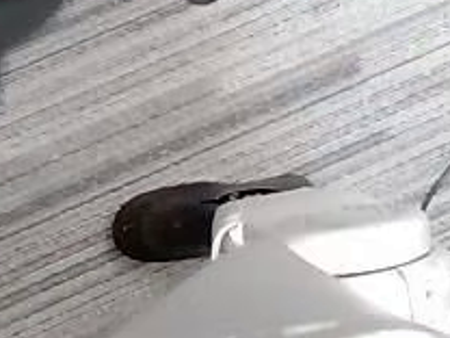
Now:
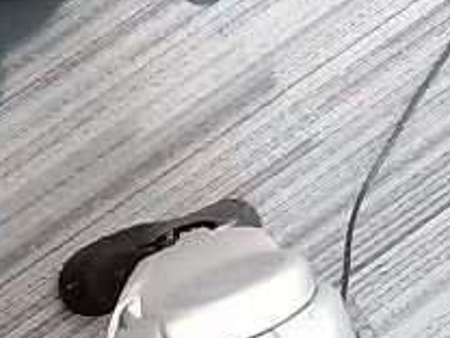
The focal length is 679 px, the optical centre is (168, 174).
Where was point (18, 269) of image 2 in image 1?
[75, 202]
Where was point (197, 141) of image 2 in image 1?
[273, 112]
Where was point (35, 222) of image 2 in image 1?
[100, 159]
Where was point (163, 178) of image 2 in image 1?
[232, 142]
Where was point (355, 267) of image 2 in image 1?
hidden
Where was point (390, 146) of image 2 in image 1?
out of view
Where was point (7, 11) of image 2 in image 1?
on the gripper
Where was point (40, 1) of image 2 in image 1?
on the gripper
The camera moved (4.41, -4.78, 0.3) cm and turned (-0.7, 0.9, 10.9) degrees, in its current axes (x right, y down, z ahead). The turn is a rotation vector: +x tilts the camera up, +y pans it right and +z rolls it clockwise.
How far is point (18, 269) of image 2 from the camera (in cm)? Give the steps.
In image 1: (75, 202)
Lens distortion: small
Corrected for the turn = (75, 202) rotated by (0.7, -0.9, -10.9) degrees = (70, 212)
Disparity in y = 212 − 269 = -57 px
Pixels from centre = 212 − 174 = 38 px
Depth = (focal length × move down − pixels from centre × move ahead) ÷ disparity = (679 × (-4.78) − 38 × 0.3) ÷ (-57) = (-3245.62 − 11.4) ÷ (-57) = -3257.02 ÷ (-57) = 57.1 cm
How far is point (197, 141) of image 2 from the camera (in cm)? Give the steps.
In image 1: (273, 112)
Lens distortion: small
Corrected for the turn = (273, 112) rotated by (0.7, -0.9, -10.9) degrees = (248, 86)
Disparity in y = 86 − 141 = -55 px
Pixels from centre = 86 − 174 = -88 px
Depth = (focal length × move down − pixels from centre × move ahead) ÷ disparity = (679 × (-4.78) − (-88) × 0.3) ÷ (-55) = (-3245.62 − (-26.4)) ÷ (-55) = -3219.22 ÷ (-55) = 58.5 cm
